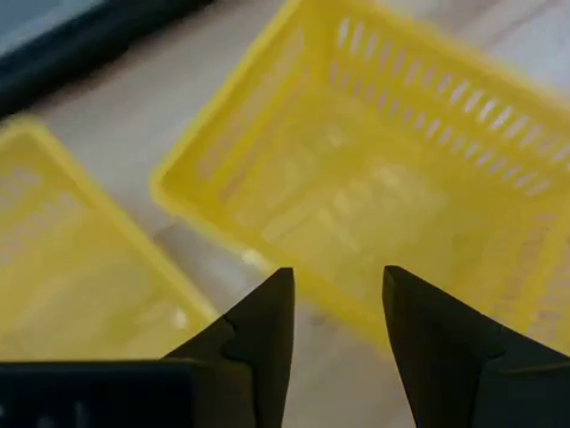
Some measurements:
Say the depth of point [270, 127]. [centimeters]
20.0

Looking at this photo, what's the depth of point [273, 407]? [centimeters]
7.3

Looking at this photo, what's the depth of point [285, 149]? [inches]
7.8

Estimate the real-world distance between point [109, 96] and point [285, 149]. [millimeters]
98

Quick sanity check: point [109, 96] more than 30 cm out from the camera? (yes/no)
No

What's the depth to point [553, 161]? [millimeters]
157

